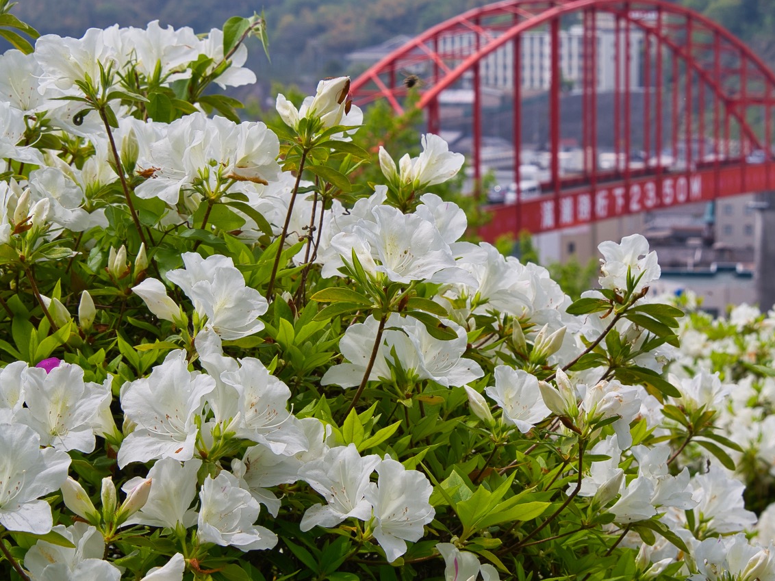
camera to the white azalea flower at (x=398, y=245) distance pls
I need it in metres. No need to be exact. approximately 1.13 metres
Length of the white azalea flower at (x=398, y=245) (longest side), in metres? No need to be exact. approximately 0.09 metres
